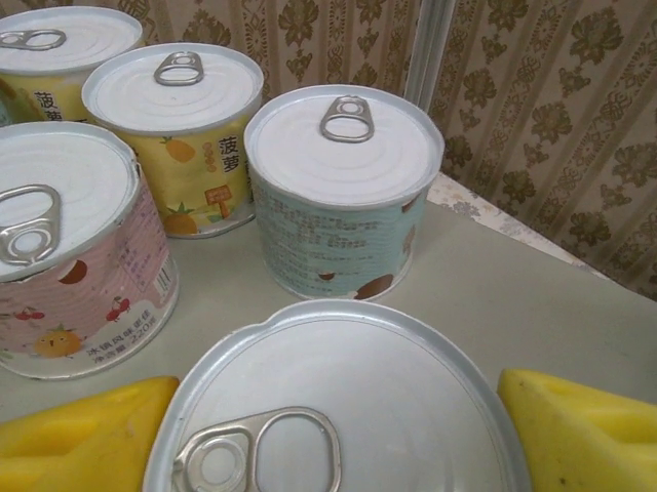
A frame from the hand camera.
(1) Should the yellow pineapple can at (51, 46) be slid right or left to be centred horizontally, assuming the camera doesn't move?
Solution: right
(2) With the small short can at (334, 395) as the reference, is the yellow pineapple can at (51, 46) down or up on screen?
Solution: up
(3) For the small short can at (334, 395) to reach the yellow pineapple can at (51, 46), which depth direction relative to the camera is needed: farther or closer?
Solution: farther
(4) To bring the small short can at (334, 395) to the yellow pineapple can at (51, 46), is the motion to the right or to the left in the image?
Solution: left
